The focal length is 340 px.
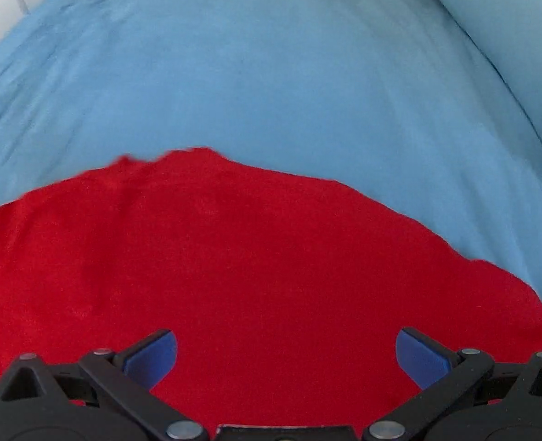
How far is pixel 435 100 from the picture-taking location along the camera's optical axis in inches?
14.91

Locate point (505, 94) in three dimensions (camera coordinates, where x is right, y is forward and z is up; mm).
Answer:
(324, 378, 187)

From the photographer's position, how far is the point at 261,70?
431mm

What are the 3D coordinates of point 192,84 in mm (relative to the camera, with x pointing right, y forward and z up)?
(-104, 424, 181)

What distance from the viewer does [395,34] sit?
0.48m

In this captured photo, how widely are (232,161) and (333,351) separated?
0.651 feet

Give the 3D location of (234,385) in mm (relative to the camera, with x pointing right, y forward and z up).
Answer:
(-27, 220, -114)

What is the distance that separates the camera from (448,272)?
0.25 m

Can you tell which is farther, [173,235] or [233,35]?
[233,35]

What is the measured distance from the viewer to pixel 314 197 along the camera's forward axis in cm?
29.7

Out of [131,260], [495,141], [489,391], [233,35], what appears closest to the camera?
[489,391]

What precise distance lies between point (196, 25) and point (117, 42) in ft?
0.49

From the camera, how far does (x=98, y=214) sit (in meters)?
0.31

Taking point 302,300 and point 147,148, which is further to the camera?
point 147,148

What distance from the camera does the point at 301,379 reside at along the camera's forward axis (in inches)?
8.69

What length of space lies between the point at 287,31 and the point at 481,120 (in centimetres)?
32.3

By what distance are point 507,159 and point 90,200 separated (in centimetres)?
45.7

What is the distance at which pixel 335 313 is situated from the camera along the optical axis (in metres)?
0.24

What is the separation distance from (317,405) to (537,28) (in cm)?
49.8

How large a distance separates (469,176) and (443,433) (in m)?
0.33

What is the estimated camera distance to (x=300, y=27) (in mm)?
497

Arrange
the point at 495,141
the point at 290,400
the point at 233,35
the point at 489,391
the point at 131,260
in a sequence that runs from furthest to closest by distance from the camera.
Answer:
1. the point at 233,35
2. the point at 495,141
3. the point at 131,260
4. the point at 290,400
5. the point at 489,391

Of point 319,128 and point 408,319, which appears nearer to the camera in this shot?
point 408,319
